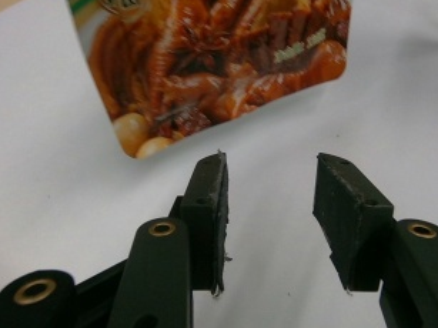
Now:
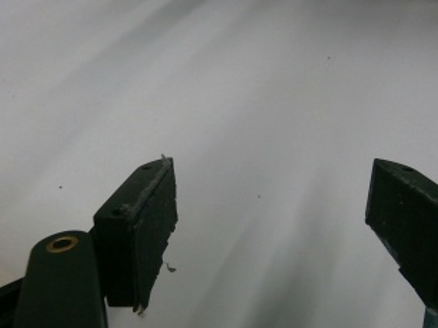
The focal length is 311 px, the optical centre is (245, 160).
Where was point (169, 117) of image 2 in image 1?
hidden
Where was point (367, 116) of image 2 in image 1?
hidden
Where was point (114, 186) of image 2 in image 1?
hidden
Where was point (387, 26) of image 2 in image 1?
[389, 95]
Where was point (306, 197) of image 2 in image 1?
[331, 290]
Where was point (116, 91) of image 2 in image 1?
[143, 183]
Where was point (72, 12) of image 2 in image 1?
[92, 95]
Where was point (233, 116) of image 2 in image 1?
[255, 204]
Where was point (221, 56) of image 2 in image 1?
[238, 138]
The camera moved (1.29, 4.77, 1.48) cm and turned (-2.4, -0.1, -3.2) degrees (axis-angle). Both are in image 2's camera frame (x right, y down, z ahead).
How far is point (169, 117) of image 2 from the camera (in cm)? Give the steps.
Match in image 1: hidden, so can't triangulate
Depth ≈ 18.7 cm
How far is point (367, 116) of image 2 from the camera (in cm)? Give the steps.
Match in image 1: hidden, so can't triangulate
Depth ≈ 18.8 cm
